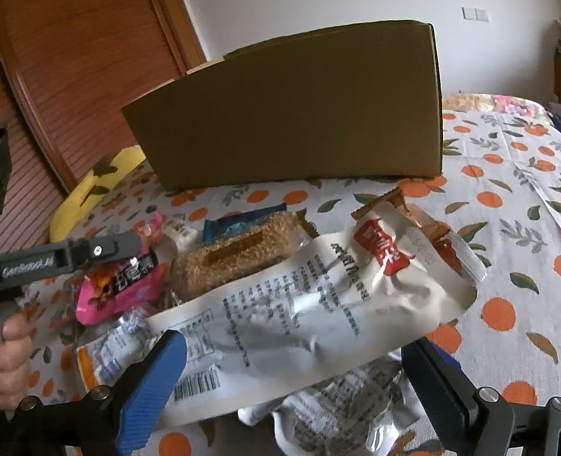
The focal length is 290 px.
[INFO] pixel (281,29) ↔ pixel (323,11) distance (centimetres): 32
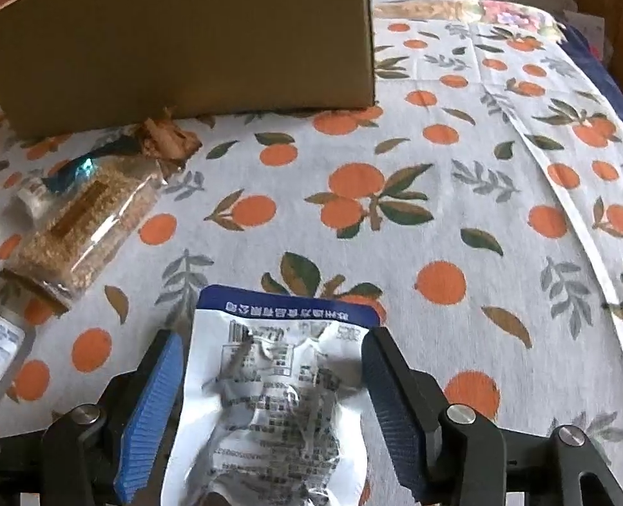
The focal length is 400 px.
[INFO] pixel (210,211) ↔ pixel (455,87) distance (centimetres): 18
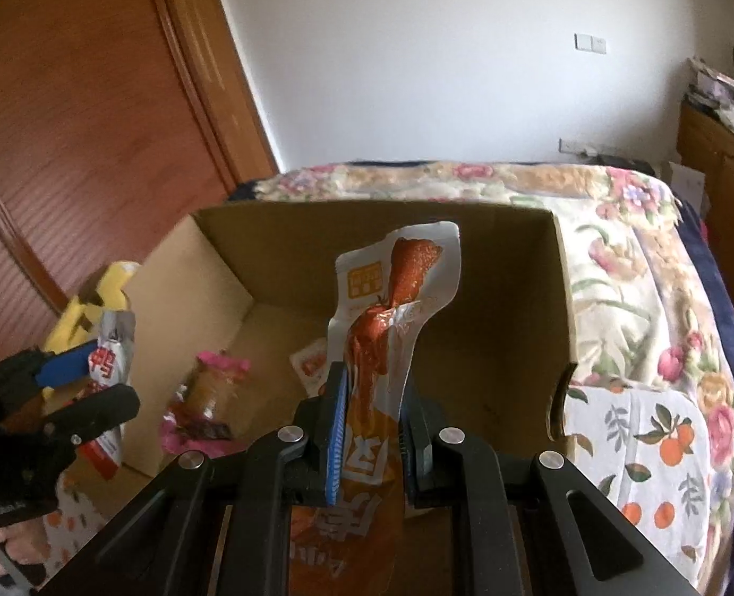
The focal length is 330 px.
[INFO] pixel (603,291) ↔ pixel (183,391) distance (centimetres): 73
